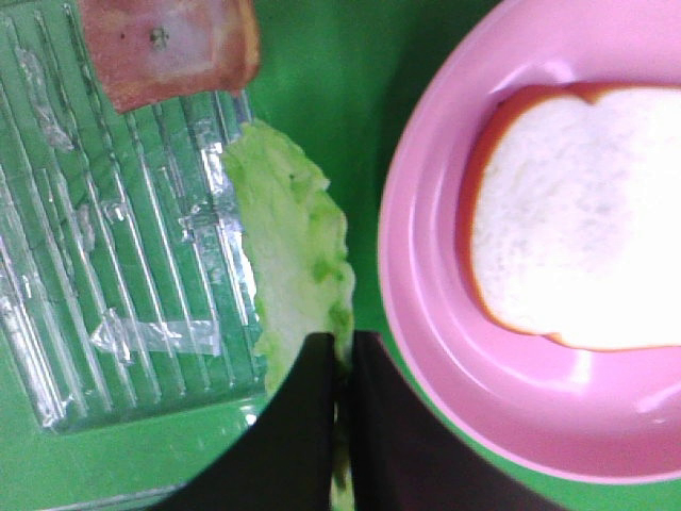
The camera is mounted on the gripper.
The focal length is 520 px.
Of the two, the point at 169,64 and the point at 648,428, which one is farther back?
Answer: the point at 648,428
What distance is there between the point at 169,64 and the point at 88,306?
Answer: 105mm
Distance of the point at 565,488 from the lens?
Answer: 254mm
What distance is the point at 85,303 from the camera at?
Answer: 220mm
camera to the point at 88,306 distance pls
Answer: 220mm
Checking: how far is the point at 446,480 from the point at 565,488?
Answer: 231mm
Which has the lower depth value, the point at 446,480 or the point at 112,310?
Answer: the point at 446,480
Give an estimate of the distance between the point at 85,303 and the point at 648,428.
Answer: 245mm
